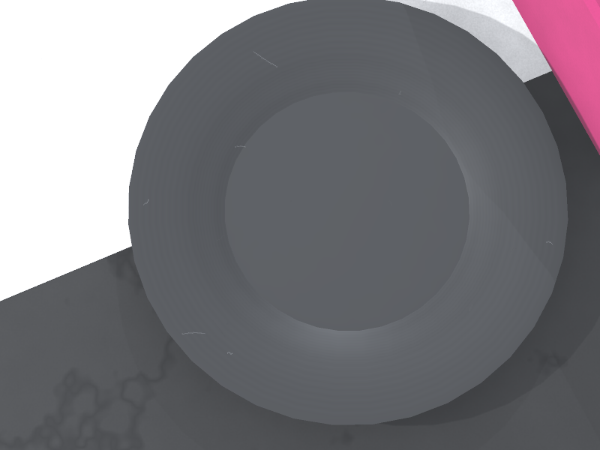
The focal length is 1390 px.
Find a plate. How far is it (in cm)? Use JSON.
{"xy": [347, 211], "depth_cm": 58.2}
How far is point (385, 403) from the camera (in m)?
0.555
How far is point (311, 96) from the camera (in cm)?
59.2
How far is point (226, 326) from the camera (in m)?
0.564
